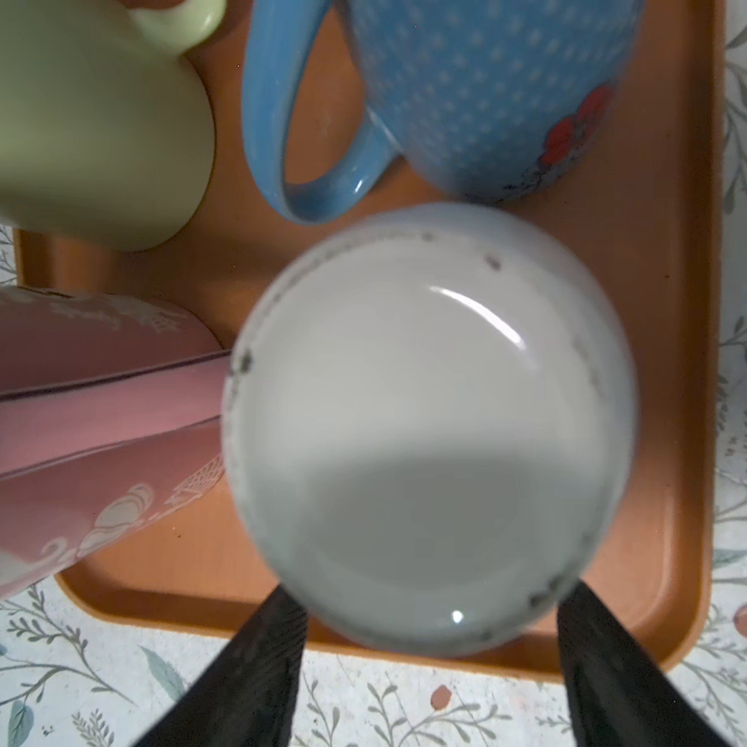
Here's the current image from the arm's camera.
**Question:** wrist camera vertical offset from the gripper's centerline to the blue mug near (472,91)
Reply in plain English.
**Answer:** A correction of 0.096 m up.

**Question:** wrist camera vertical offset from the gripper's centerline to the pink mug near (20,421)
Reply in plain English.
**Answer:** A correction of 0.034 m up.

**Question:** How far across, left or right, is the blue mug near (472,91) from the jaws? Reply in plain English.
**Answer:** Around 0.010 m to the right.

**Question:** Is the pink mug near (20,421) to the gripper's left or to its right? Reply in plain English.
**Answer:** Left, no doubt.

**Question:** Does the TCP fall short of the blue mug near (472,91) after 0.02 m along its heading? Write 1 for yes and 0 for no.
**Answer:** 1

**Question:** What is the projected distance from the fingertips to the pink mug near (20,421) along the approach direction? Reply in plain English.
**Answer:** About 0.019 m.

